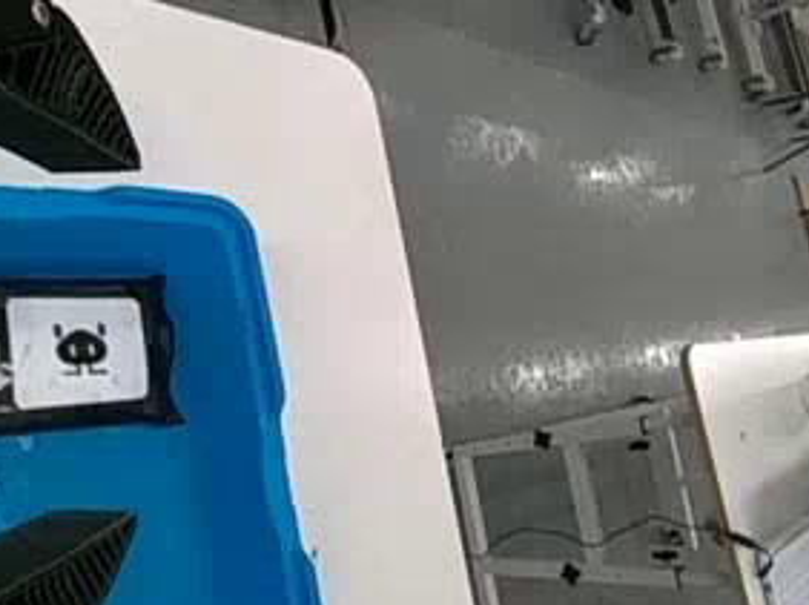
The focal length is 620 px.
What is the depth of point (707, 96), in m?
3.217
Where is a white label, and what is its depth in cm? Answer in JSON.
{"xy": [76, 336], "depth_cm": 32.8}
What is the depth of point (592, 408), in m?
2.039
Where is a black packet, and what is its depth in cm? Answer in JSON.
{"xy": [30, 356], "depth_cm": 31.3}
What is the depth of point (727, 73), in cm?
346.5
